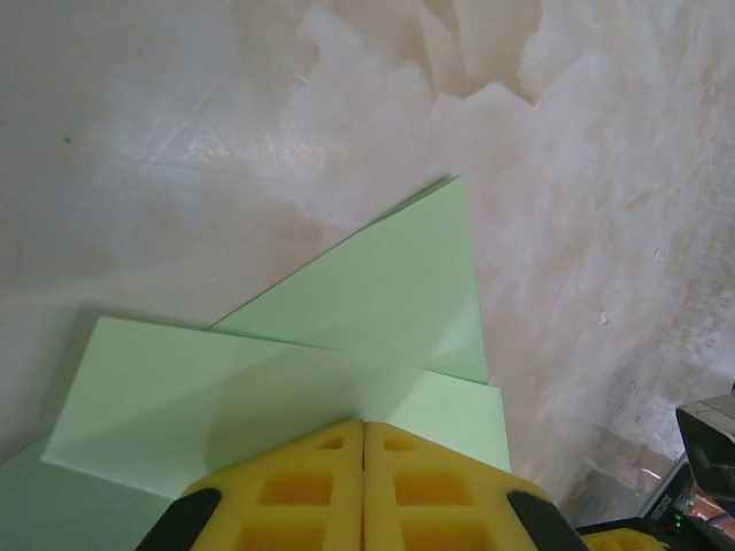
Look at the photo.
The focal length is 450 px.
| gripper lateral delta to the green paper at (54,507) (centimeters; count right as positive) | -4.0 |
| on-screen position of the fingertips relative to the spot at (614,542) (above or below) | above |
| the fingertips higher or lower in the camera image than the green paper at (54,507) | higher |
